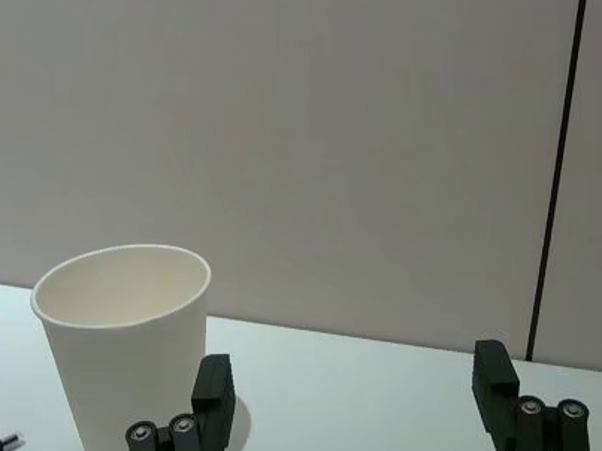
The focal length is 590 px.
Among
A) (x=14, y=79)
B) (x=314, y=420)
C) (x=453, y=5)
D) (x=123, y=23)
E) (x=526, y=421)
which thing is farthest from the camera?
(x=14, y=79)

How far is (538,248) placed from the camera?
395 mm

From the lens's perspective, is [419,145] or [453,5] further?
[419,145]

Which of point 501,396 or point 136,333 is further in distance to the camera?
point 136,333

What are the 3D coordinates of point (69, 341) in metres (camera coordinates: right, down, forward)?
(-0.110, 0.055, 0.291)

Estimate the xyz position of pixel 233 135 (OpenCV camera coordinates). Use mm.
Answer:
(-48, -66, 430)

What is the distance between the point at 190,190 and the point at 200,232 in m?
0.04

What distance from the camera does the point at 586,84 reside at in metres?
0.34

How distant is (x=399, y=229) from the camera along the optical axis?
16.56 inches

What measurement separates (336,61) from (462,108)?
88 millimetres

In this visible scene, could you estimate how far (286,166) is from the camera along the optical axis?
1.402ft

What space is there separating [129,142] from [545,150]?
0.30 meters

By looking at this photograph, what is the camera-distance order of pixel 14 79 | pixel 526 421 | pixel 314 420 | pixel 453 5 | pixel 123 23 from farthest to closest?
pixel 14 79 > pixel 123 23 > pixel 314 420 > pixel 453 5 > pixel 526 421

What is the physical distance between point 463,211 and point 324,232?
0.10 metres

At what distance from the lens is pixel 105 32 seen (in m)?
0.42

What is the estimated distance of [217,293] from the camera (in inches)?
19.38

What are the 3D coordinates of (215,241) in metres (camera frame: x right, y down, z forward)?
(-0.067, 0.012, 0.472)

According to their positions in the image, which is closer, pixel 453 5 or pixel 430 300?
pixel 453 5

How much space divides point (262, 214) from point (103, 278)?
137 mm

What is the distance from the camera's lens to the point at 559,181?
0.37 m

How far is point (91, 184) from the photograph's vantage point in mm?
484

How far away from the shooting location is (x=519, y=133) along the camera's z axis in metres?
0.37

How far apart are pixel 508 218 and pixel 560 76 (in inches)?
3.93
